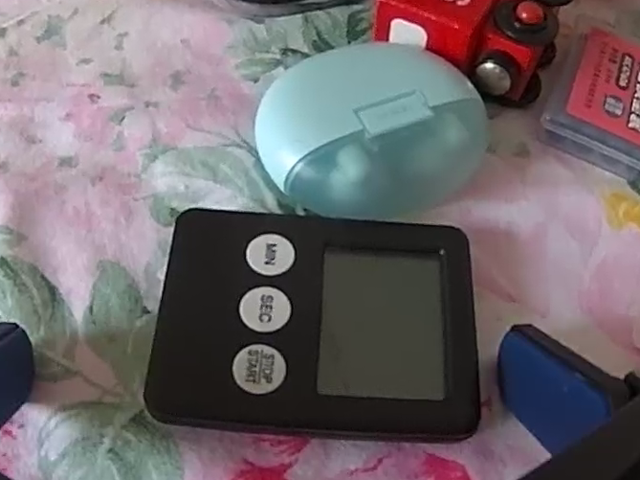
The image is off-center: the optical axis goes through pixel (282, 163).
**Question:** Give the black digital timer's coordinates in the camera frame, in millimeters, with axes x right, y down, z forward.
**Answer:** (10, 34, 146)

